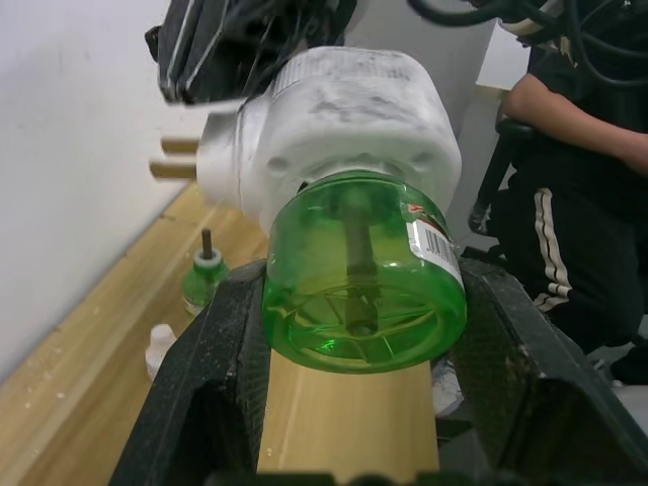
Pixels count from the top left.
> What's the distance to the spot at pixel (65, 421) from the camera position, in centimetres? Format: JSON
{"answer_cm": 25}
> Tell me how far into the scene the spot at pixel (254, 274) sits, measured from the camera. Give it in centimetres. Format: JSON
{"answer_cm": 9}
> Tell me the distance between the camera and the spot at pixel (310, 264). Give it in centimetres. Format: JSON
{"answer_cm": 7}
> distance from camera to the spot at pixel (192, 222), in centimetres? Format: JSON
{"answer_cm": 45}
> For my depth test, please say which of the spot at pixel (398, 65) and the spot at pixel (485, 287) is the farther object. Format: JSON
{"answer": "spot at pixel (398, 65)"}
